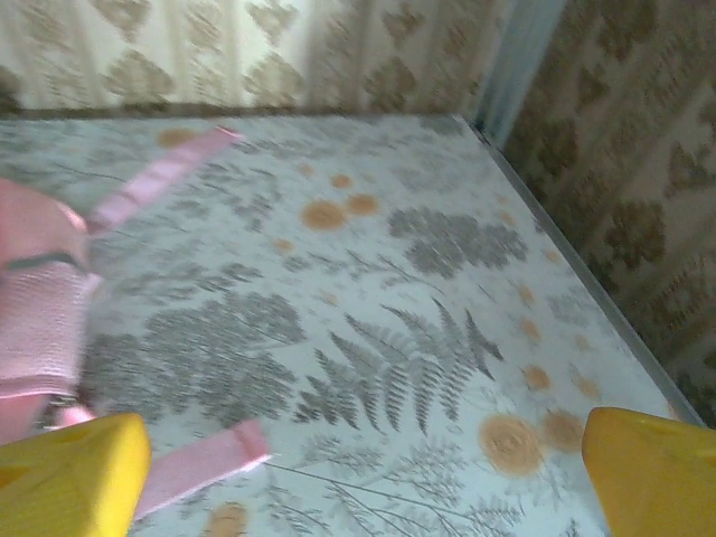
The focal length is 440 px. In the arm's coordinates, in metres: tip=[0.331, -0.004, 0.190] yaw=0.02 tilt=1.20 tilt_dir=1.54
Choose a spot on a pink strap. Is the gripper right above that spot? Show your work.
Pink strap: at (169, 179)
Where the gripper would land: below the picture
Offset right in the picture ≈ -0.155 m
Offset up in the picture ≈ 0.295 m
Picture right, in the arm's axes = (cos(yaw), sin(yaw)) = (cos(0.02), sin(0.02)) = (1.000, 0.020)
Picture up, in the arm's axes = (-sin(yaw), cos(yaw)) = (-0.020, 1.000)
Move = offset right * picture right + offset up * picture up = -0.155 * (1.000, 0.020) + 0.295 * (-0.020, 1.000) = (-0.161, 0.292) m
Target = tip + move = (0.331, -0.004) + (-0.161, 0.292) = (0.170, 0.288) m
Length of the move = sqrt((-0.161)^2 + 0.292^2) = 0.333 m
Lined up (within 0.02 m)? 0.333 >= 0.02, so no
